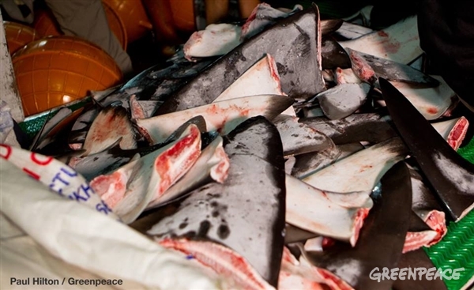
estimated depth of the orange plastic basket @ <62, 72>: 2.90 m
depth of the spot at pixel <262, 39>: 2.32 m
depth of the spot at pixel <248, 221>: 1.75 m
depth to the spot at pixel <199, 218>: 1.75 m
the spot at pixel <207, 43> distance from viewpoint: 2.55 m
line length the spot at pixel <248, 221> to the orange plastic basket @ <62, 72>: 1.41 m
